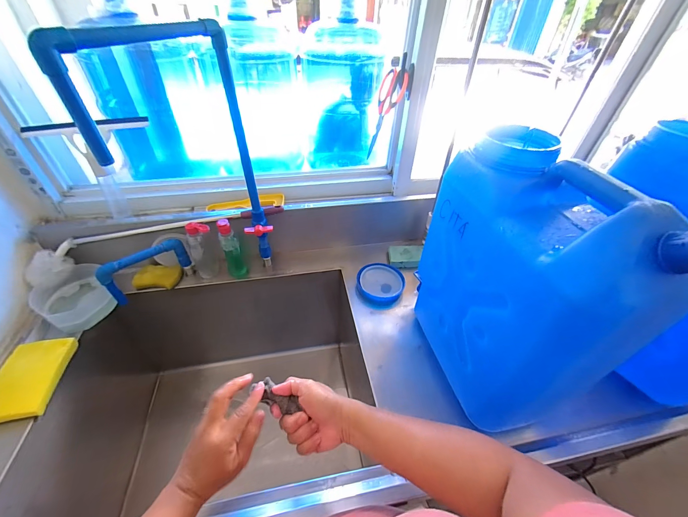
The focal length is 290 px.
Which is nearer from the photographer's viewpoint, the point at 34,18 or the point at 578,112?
the point at 34,18

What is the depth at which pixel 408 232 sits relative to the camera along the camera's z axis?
2.934 ft

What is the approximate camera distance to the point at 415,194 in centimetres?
84.9

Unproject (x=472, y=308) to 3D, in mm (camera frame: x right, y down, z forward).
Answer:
(192, 75, 438)

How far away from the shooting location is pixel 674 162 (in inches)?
17.39

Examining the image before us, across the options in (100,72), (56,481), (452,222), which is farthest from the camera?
(100,72)

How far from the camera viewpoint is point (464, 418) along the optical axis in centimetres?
52.0

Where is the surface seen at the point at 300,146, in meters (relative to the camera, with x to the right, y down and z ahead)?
(-0.249, -0.638, 1.664)

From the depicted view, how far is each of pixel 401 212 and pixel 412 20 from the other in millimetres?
452

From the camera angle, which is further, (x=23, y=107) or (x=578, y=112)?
(x=578, y=112)

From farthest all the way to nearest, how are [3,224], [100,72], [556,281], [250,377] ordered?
[100,72] → [3,224] → [250,377] → [556,281]

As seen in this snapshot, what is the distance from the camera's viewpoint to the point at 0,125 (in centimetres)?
58.8

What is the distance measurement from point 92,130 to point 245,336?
41.56 inches

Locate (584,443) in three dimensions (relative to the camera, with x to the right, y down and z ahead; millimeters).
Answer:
(413, 319, 502)

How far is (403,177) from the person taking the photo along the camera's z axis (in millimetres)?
820

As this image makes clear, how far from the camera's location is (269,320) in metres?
1.321

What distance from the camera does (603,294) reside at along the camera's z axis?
280mm

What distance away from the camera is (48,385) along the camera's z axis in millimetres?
531

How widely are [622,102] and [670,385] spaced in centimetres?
71.7

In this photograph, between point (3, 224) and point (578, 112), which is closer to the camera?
point (3, 224)

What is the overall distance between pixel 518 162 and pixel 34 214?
1.025 m

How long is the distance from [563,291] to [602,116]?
0.816 metres

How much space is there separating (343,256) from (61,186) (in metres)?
0.747
